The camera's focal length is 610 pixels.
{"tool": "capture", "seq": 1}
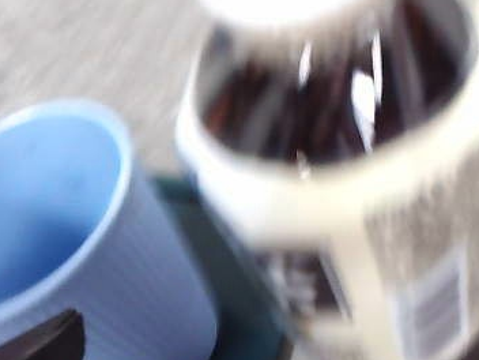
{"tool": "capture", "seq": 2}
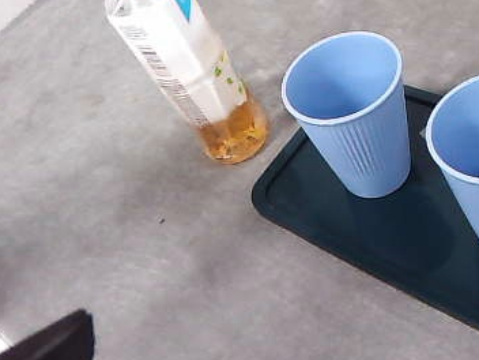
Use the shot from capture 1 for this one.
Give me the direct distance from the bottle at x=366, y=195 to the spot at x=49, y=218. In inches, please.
7.6
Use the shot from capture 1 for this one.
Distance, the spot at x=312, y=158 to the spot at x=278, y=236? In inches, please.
0.5
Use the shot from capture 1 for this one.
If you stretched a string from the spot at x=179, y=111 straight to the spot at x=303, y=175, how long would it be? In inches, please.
11.4
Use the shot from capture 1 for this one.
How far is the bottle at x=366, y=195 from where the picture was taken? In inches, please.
3.5
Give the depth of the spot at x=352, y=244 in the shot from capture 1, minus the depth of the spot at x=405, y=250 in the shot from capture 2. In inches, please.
-13.1
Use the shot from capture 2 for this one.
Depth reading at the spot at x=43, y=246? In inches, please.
23.4
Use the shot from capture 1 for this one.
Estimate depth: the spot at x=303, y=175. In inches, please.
3.5
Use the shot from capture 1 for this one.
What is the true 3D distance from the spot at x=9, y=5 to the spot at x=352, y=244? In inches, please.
19.1
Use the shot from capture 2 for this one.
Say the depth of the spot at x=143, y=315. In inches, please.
19.5
